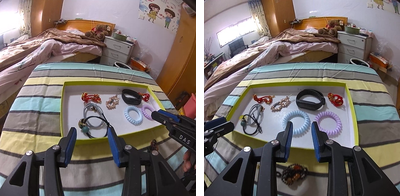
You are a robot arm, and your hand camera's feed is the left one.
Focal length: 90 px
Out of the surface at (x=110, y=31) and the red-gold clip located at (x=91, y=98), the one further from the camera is the surface at (x=110, y=31).
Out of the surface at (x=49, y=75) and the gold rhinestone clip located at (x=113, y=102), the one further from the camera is the surface at (x=49, y=75).
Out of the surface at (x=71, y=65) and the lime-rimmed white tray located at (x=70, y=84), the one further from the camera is the surface at (x=71, y=65).
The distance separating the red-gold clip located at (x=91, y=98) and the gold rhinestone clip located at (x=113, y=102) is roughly 5.8 cm.
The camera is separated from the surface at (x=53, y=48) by 61.1 cm.
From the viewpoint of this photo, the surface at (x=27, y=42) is 103.2 cm away.
